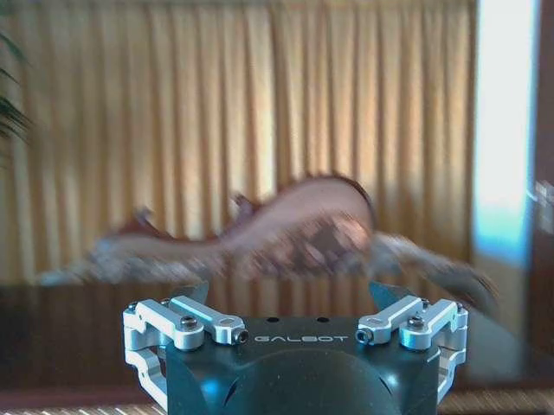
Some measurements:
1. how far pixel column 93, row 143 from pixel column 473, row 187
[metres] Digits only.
2.9
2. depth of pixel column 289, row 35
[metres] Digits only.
2.5
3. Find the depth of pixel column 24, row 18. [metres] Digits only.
2.4
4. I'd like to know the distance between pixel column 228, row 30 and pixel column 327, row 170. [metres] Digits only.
1.3
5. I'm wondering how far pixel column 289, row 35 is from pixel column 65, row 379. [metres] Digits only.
2.6
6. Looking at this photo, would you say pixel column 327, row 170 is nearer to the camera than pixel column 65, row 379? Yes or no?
no
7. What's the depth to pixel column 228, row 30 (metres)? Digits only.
2.4
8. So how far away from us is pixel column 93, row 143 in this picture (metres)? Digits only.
2.5
